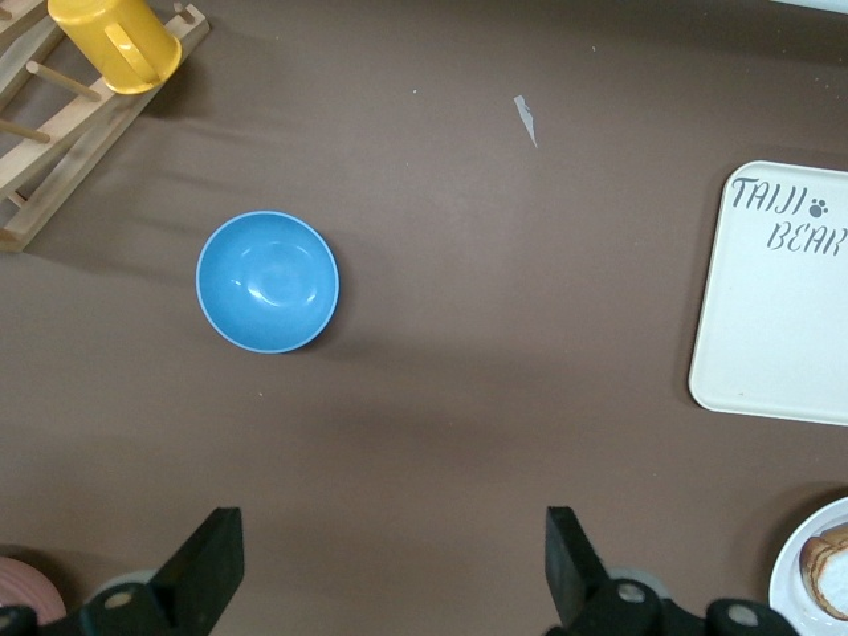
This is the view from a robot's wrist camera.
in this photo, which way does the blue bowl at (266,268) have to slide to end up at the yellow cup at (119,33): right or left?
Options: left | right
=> left
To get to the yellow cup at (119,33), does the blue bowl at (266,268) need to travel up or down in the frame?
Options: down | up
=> up
